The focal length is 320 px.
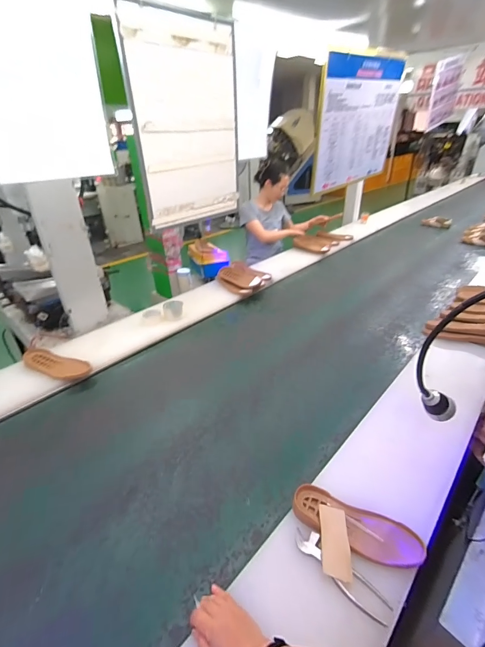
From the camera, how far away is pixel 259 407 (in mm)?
1085

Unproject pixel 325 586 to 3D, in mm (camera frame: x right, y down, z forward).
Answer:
(154, 485, 596)

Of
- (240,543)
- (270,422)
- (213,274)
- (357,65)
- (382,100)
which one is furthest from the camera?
(213,274)

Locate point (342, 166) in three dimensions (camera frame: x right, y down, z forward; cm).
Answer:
(42.7, -67.0, 135.7)

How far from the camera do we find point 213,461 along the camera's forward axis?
883mm

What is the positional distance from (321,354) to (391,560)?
2.642 ft

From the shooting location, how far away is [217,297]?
1652mm

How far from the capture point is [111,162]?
676 mm

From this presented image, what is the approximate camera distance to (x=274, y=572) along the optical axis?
2.062 feet

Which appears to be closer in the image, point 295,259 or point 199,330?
point 199,330

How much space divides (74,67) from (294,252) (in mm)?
1876

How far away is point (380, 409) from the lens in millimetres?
898

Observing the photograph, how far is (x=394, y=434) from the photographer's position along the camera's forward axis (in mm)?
848

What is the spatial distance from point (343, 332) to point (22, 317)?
1645 mm

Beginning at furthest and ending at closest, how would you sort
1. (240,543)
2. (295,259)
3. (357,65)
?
1. (295,259)
2. (357,65)
3. (240,543)

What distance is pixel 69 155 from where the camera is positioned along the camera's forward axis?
24.43 inches

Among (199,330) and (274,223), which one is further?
(274,223)

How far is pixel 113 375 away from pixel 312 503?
0.855 m

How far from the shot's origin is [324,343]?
142.2cm

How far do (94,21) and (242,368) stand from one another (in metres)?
1.002

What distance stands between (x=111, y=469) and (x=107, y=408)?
0.851ft

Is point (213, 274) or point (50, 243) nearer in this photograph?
point (50, 243)

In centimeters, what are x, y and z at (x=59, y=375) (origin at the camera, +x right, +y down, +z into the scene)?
(-65.5, 18.5, 116.4)
